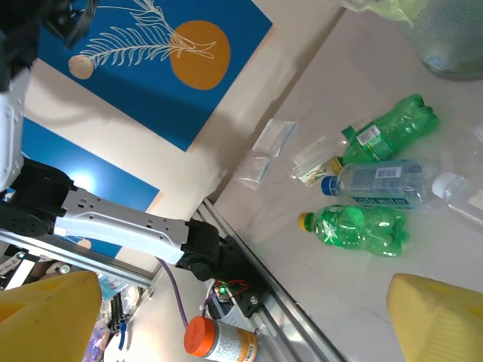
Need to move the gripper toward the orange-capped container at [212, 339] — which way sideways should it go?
Left.
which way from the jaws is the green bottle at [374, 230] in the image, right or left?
Right.
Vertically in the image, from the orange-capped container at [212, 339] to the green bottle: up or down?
Up.
